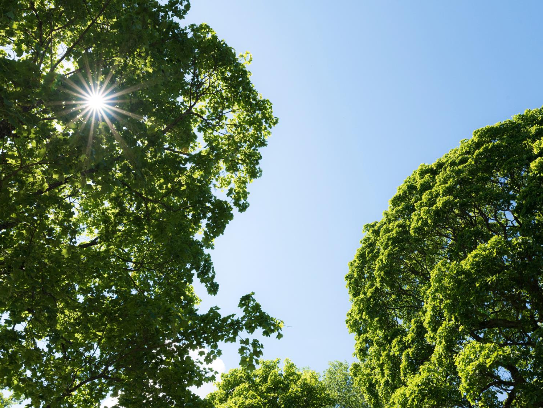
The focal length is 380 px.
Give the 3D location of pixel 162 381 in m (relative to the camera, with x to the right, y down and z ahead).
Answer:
(-2.18, 3.55, 7.73)

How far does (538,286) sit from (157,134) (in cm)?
1362

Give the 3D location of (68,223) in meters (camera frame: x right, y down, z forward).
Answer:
(-4.97, 0.48, 9.52)

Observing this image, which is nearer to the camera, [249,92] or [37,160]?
[37,160]

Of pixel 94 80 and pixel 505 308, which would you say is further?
pixel 505 308

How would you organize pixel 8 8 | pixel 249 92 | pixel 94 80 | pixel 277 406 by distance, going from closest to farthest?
pixel 8 8
pixel 94 80
pixel 249 92
pixel 277 406

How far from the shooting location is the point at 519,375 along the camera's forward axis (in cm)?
1138

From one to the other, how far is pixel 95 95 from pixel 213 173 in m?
5.23

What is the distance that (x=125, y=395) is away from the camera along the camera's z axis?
7679 mm

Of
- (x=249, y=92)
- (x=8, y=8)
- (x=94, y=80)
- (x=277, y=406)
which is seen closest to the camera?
(x=8, y=8)

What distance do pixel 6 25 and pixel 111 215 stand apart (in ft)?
18.6

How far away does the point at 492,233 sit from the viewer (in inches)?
603

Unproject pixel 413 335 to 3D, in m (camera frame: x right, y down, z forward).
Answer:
(5.73, 5.29, 15.18)

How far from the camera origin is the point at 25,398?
764 centimetres

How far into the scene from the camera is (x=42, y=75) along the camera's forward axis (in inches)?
268

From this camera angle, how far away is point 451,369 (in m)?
13.1

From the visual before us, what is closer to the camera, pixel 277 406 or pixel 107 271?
pixel 107 271

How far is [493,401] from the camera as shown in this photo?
1169 centimetres

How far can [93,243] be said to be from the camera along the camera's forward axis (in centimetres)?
1068

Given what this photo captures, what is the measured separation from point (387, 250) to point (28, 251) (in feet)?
47.5

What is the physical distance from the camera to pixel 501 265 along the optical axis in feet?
41.5

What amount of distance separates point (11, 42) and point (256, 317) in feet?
27.4

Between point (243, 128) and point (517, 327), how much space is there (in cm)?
1193
